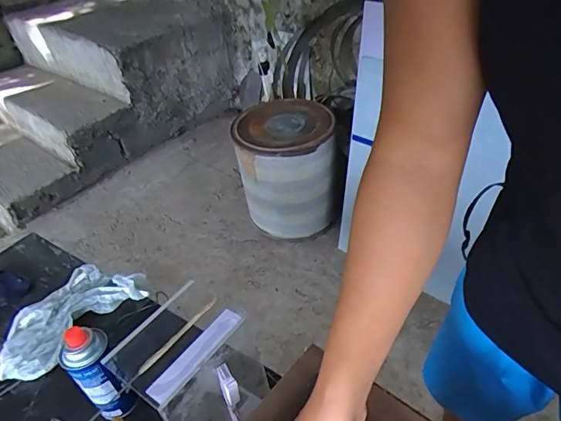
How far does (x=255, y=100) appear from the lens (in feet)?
8.79

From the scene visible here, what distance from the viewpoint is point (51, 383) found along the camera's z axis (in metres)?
0.81

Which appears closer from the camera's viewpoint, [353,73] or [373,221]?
[373,221]

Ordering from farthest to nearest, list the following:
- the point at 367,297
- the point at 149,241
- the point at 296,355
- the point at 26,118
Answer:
the point at 26,118, the point at 149,241, the point at 296,355, the point at 367,297

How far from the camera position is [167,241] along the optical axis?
1.88 meters

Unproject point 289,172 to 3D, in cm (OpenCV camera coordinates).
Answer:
(3.6, -14.0, 157.9)

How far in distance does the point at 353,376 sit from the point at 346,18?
1821 millimetres

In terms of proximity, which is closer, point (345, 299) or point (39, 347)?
point (345, 299)

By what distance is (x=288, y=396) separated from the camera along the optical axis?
50.9 centimetres

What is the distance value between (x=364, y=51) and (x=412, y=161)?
1088mm

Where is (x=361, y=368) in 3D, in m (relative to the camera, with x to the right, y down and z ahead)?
(0.074, 0.144, 0.387)

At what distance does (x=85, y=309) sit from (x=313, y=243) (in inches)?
40.42

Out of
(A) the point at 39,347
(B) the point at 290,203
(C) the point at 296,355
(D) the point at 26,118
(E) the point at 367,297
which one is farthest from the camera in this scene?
(D) the point at 26,118

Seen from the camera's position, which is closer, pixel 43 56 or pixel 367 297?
pixel 367 297

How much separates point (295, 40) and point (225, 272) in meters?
1.19

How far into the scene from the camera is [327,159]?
161.2 cm

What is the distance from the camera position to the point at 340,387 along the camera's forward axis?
0.38m

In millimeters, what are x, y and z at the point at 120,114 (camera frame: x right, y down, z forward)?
(-790, -478, 2205)

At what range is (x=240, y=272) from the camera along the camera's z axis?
5.600 feet

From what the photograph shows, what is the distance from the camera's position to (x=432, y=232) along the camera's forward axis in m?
0.40

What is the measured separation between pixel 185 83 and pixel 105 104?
0.45 metres

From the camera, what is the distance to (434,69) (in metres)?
0.32

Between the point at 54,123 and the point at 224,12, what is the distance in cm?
110.1
